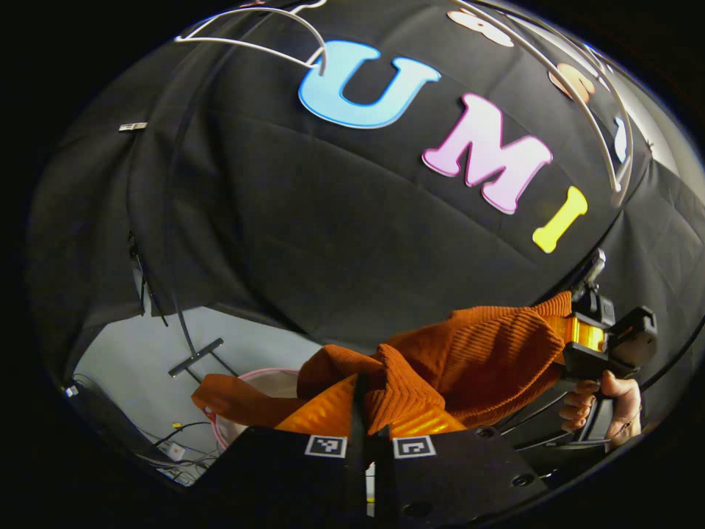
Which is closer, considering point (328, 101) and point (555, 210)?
point (328, 101)

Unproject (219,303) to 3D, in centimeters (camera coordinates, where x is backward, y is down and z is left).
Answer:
(-90.2, 18.7, 58.4)

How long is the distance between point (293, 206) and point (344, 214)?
140mm

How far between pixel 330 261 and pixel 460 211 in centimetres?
40.4

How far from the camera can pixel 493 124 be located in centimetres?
42.0

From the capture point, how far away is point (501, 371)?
12.7 cm

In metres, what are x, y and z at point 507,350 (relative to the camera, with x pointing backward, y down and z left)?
(-0.129, 0.070, -0.108)

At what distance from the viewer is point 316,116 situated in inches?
17.83

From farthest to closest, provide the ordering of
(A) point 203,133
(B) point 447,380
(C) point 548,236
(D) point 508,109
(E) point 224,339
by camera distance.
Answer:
(E) point 224,339
(C) point 548,236
(A) point 203,133
(D) point 508,109
(B) point 447,380

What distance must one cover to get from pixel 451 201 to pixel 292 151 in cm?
43.4

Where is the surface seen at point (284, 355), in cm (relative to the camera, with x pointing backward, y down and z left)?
(-88.2, 42.7, 28.9)

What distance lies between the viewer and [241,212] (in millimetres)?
640

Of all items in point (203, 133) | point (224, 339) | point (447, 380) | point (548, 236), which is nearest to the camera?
point (447, 380)

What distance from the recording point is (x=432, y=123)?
1.478 ft

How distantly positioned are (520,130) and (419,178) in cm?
34.9

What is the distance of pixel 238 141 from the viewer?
506 mm

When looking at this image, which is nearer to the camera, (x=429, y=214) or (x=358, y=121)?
(x=358, y=121)

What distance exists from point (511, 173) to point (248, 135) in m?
0.720

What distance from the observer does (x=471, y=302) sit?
72.9cm

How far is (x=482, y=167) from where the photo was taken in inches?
19.59

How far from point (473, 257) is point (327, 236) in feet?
1.421

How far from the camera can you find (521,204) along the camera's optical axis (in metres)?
0.537
